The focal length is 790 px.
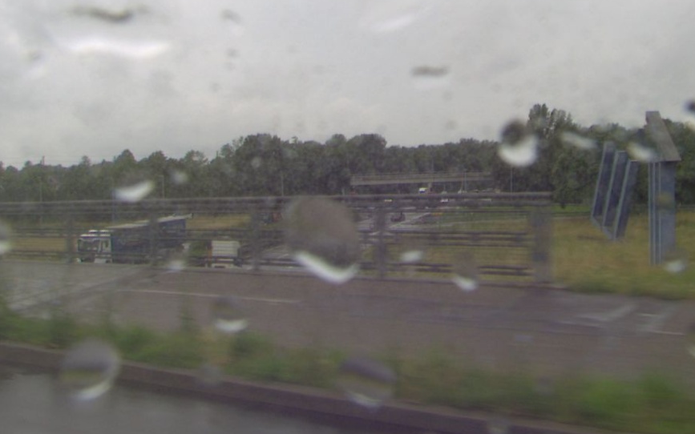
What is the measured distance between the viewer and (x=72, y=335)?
24.0ft

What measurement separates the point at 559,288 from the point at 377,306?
2124 mm

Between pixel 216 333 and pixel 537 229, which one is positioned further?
pixel 537 229

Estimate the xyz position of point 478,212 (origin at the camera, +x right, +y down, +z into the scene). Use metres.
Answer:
(1.64, -0.06, 9.79)

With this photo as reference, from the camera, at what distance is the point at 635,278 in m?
9.82

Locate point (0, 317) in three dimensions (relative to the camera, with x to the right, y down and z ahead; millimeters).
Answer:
(-3360, 934, 7858)

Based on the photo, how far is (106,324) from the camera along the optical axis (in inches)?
279

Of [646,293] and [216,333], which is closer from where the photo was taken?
[216,333]

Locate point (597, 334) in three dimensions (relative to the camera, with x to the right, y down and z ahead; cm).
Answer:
(220, 98, 683)

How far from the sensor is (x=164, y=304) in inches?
355

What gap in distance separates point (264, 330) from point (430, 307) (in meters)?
1.86

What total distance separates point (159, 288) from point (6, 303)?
2491mm

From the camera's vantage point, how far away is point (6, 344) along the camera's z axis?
7.53 metres

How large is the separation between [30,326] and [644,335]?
18.7ft

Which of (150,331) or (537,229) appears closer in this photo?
(150,331)

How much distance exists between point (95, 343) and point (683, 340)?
5013 mm

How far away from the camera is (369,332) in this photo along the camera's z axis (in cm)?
719

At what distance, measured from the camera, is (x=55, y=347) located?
7.14 meters

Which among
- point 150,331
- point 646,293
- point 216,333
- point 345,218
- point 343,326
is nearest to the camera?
point 216,333

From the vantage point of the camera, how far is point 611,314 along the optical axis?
7734 mm

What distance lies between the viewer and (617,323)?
7.15m

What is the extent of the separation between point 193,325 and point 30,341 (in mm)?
1525

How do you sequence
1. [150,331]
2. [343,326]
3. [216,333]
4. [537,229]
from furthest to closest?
[537,229]
[343,326]
[150,331]
[216,333]
